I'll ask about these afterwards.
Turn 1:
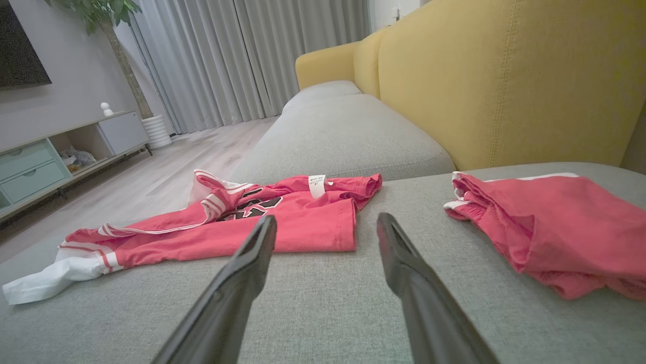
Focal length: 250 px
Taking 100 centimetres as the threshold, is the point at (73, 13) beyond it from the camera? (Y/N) Y
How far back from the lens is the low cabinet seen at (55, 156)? The low cabinet seen at (55, 156) is at a depth of 172 centimetres.
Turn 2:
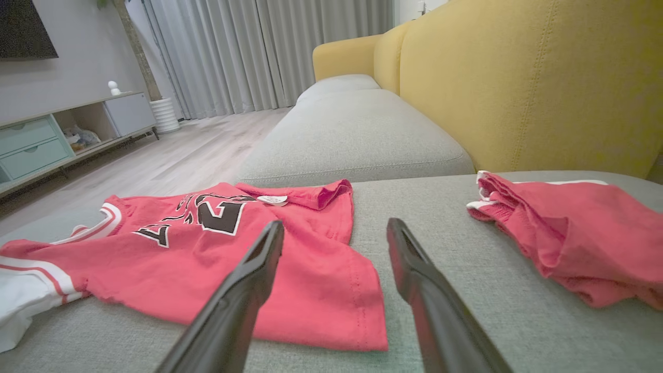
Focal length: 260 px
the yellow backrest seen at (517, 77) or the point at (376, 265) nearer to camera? The yellow backrest seen at (517, 77) and the point at (376, 265) differ in depth, and the closer of them is the point at (376, 265).
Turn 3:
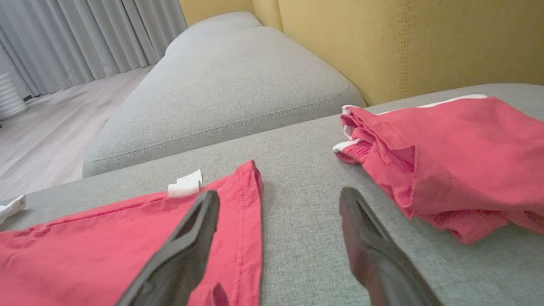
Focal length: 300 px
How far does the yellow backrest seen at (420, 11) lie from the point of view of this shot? The yellow backrest seen at (420, 11) is at a depth of 44 centimetres.
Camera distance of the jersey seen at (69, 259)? The jersey seen at (69, 259) has a depth from the camera of 21 centimetres.
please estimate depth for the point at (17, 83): The point at (17, 83) sits 322 centimetres from the camera.
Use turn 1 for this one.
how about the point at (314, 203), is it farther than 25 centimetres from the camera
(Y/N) Y
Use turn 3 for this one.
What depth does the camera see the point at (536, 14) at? The camera sees the point at (536, 14) at a depth of 45 centimetres.
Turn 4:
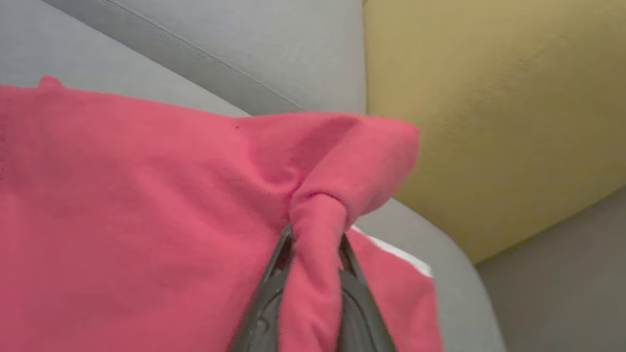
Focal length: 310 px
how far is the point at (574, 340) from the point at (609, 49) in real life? A straight line from the point at (609, 49) to the point at (574, 340) would be 40 centimetres long.
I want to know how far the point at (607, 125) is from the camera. The z-distance from the camera to the point at (607, 125) is 38 centimetres.
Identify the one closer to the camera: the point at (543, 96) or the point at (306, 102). Checking the point at (543, 96) against the point at (306, 102), the one with less depth is the point at (543, 96).
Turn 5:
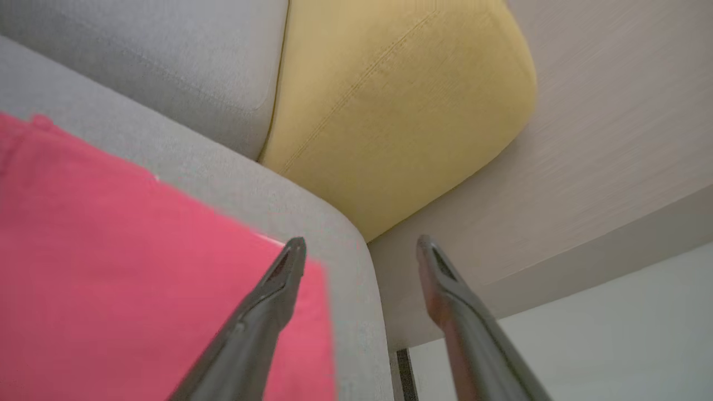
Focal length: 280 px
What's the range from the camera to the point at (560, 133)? From where the picture was taken, the point at (560, 133) is about 44 centimetres away.
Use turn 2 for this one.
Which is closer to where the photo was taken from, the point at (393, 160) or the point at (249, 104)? Comparing how far the point at (393, 160) and the point at (249, 104) are from the camera, the nearer is the point at (393, 160).
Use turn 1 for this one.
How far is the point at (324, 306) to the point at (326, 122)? The distance from the point at (324, 306) to the point at (326, 122) is 73 centimetres.
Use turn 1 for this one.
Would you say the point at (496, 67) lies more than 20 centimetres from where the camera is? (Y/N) Y
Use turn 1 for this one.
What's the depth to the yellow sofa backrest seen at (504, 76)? In camera coordinates, the yellow sofa backrest seen at (504, 76) has a depth of 42 centimetres.
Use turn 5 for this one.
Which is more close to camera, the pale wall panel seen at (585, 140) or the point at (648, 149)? Between the pale wall panel seen at (585, 140) and the point at (648, 149), the one that comes first in depth is the point at (648, 149).
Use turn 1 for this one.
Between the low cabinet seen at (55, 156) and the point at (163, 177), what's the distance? A string stretched from the low cabinet seen at (55, 156) to the point at (163, 177) would measure 73 centimetres.
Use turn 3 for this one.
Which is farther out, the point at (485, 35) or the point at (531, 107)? In terms of distance to the camera, between the point at (485, 35) and the point at (531, 107) the larger belongs to the point at (485, 35).
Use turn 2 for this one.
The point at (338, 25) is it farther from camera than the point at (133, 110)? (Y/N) Y
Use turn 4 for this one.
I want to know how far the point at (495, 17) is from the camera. The camera depth at the point at (495, 17) is 46 centimetres.
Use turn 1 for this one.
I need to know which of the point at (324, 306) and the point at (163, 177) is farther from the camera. Checking the point at (324, 306) against the point at (163, 177), the farther from the camera turns out to be the point at (163, 177).
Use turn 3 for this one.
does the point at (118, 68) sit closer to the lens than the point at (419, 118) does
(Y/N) N
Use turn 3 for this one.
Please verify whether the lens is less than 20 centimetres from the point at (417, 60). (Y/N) N
